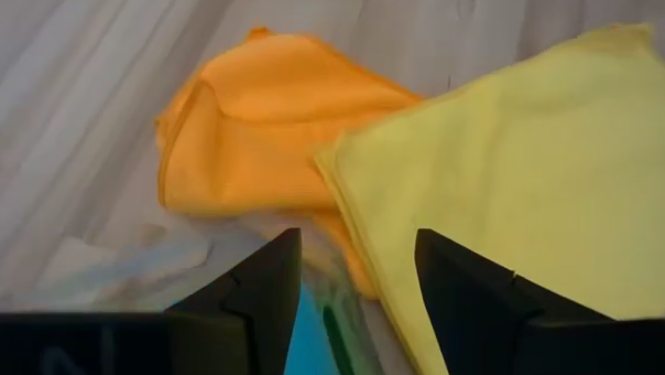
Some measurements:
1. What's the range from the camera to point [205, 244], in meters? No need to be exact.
about 0.23 meters
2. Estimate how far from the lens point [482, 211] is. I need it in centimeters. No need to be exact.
about 23 centimeters
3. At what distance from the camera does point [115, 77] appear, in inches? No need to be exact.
about 11 inches
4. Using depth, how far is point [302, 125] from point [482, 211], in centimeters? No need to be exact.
about 13 centimeters
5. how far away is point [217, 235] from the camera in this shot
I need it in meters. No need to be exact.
about 0.23 meters
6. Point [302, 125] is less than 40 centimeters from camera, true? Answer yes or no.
yes
